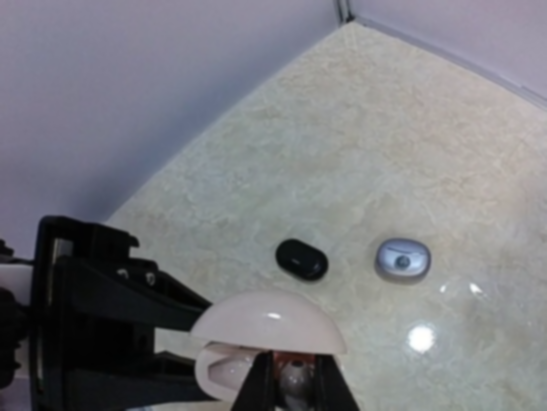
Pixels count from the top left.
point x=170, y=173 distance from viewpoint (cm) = 56
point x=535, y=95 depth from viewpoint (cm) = 42
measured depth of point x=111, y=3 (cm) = 39
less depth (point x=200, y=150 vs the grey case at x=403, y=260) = grey case at x=403, y=260
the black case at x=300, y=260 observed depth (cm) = 39
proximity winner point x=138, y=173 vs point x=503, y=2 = point x=503, y=2
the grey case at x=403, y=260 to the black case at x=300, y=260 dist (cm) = 12
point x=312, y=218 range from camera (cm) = 44
